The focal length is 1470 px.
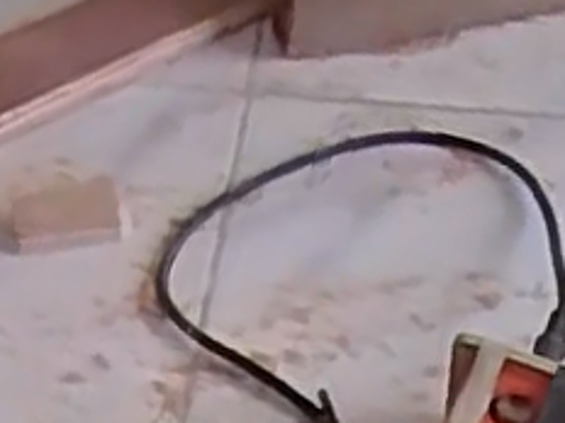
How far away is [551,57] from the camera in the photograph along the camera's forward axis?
1052 mm

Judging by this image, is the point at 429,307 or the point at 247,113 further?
the point at 247,113

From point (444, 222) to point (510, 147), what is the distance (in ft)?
0.31

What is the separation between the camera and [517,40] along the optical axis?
3.498 feet

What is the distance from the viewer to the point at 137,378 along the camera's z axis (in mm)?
754

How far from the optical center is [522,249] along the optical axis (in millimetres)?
861

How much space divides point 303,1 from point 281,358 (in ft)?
1.03

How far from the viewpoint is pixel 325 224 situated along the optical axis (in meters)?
0.88

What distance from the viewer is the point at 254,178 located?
892mm

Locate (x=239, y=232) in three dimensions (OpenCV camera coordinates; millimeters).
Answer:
(-25, 12, 860)

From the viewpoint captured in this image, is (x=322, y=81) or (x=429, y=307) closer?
(x=429, y=307)

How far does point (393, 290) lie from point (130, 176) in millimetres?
183

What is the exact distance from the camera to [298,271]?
838mm

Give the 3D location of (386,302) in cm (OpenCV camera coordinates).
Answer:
(5.7, 5.0, 81.4)

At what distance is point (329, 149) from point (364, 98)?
0.214 feet

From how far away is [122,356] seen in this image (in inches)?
30.37

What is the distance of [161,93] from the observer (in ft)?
3.26

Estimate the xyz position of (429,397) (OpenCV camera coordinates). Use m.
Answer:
(0.075, 0.096, 0.757)

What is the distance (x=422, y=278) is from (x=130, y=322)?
0.17 m

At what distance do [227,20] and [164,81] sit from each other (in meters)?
0.07
